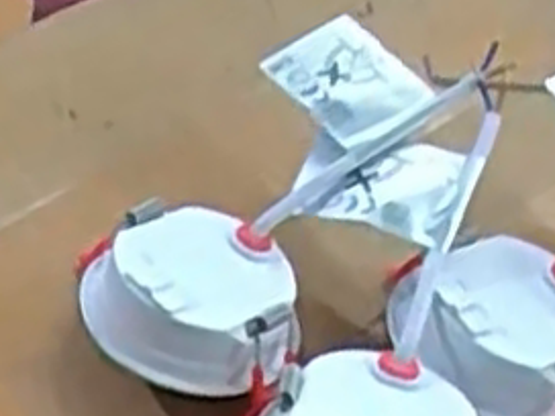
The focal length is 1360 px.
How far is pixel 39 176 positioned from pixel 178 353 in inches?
4.44

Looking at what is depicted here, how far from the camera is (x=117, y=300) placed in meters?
0.426

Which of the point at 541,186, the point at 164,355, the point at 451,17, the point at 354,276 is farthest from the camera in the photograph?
the point at 451,17

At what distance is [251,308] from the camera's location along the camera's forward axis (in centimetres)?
42.7

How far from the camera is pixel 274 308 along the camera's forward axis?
429 millimetres

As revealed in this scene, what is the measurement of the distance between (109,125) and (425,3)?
6.43 inches

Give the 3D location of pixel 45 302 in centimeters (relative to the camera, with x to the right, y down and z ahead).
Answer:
(-7.8, 3.2, 45.4)

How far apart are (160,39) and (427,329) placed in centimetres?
19.0

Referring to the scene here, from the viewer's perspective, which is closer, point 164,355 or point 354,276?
point 164,355

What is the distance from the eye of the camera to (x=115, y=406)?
0.432 metres

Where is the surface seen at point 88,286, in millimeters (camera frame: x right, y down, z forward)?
(-62, 26, 443)

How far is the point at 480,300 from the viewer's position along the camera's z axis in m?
0.438

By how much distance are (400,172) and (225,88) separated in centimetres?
10.3

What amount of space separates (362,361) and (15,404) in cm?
11.0

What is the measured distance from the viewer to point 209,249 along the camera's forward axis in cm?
44.4

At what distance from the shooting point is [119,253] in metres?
0.433

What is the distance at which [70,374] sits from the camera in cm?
43.8

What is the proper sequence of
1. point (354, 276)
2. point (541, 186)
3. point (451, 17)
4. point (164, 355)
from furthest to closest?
point (451, 17) > point (541, 186) > point (354, 276) > point (164, 355)

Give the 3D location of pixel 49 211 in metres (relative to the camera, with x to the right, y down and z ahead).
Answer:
(-0.082, 0.001, 0.487)

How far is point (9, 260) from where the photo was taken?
467 millimetres

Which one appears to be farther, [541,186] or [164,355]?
[541,186]

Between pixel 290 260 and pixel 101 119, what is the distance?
11.4 centimetres
